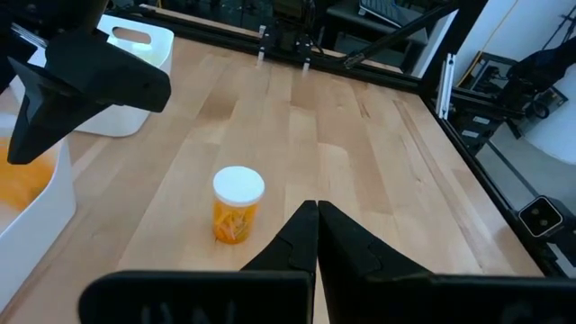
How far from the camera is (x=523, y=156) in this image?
2761mm

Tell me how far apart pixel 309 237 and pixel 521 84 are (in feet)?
2.935

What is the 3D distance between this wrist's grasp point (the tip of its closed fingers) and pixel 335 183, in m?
0.290

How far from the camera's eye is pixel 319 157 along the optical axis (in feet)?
1.413

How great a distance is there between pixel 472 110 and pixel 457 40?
0.649 ft

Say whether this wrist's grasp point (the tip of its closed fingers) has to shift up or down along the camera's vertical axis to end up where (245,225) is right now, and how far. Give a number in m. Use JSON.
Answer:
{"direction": "down", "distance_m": 0.037}

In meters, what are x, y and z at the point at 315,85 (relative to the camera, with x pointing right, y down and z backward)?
(0.054, -0.174, -0.635)

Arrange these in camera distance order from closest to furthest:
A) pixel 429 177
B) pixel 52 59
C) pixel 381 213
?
pixel 52 59
pixel 381 213
pixel 429 177

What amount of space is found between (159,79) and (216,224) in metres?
0.144

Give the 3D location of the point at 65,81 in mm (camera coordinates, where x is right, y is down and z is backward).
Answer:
(-130, -48, -166)

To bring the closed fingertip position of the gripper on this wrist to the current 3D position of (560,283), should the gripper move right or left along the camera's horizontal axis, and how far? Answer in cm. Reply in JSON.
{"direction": "right", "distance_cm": 2.3}

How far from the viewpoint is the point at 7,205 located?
0.833ft

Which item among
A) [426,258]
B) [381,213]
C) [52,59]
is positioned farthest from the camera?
[381,213]

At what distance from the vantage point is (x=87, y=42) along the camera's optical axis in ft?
0.538

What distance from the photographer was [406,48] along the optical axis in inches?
38.94

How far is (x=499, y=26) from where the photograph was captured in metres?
3.030

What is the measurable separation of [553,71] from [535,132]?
118.18 inches

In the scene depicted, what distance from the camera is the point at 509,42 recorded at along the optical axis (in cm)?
310.6

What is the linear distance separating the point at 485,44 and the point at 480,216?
11.724 feet

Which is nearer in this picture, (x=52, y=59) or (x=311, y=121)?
(x=52, y=59)

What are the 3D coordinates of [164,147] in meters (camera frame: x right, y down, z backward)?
(-0.161, -0.023, -0.369)

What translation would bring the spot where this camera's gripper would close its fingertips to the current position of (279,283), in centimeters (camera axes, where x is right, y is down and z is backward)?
(-1.1, -0.5, 7.5)

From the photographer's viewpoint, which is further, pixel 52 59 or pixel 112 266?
pixel 112 266

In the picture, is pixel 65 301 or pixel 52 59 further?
pixel 65 301

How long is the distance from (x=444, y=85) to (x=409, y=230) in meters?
0.466

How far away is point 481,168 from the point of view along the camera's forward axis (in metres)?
0.517

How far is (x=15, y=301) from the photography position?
0.206m
